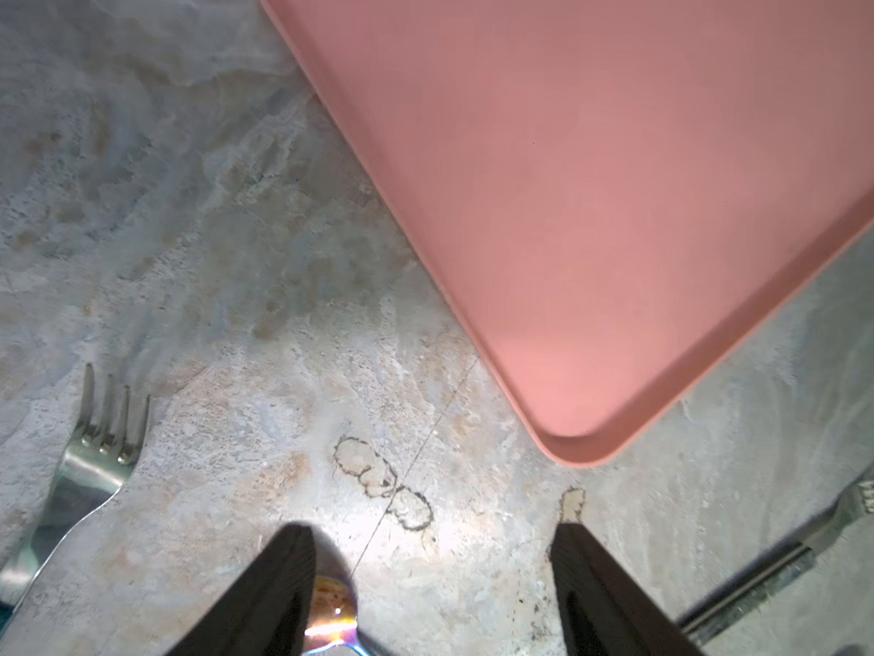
(1) Is the gripper's aim off the pink tray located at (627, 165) by no more than 2 inches? Yes or no?
Solution: No.
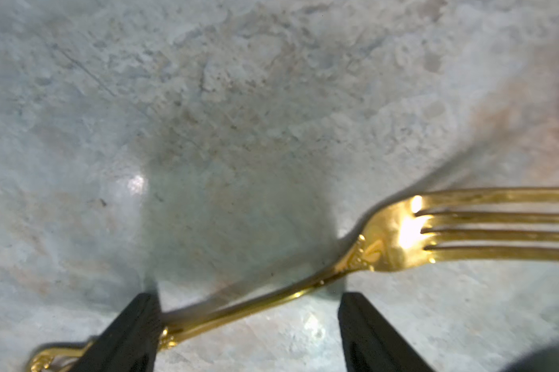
(2) Is the gripper's aim off the gold fork by no more than 1.4 inches? Yes or no?
Solution: No.
